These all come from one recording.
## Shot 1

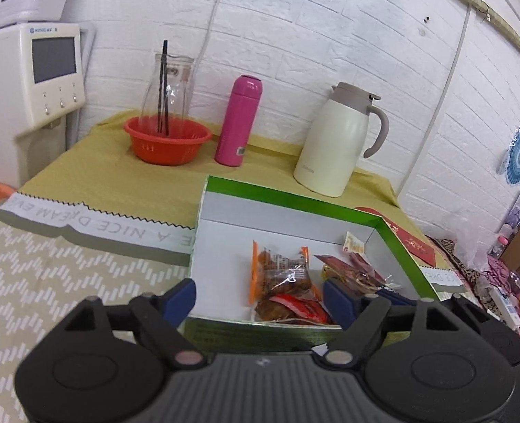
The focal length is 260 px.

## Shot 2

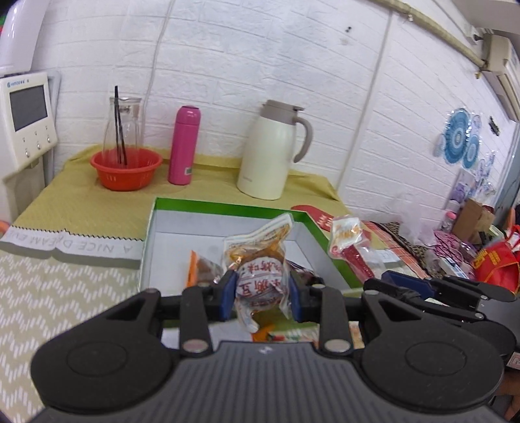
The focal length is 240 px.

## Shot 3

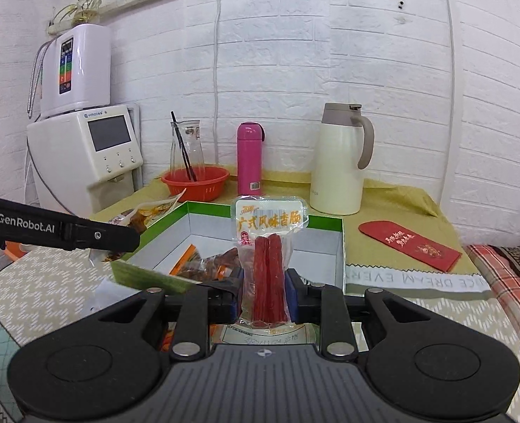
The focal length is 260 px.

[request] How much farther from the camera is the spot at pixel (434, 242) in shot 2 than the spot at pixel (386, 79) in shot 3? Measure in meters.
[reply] 0.319 meters
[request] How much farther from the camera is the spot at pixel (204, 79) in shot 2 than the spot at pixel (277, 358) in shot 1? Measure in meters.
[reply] 0.498 meters
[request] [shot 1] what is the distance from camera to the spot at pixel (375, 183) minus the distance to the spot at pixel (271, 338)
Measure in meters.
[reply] 0.517 meters
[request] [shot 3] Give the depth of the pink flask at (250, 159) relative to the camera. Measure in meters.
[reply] 0.657 meters
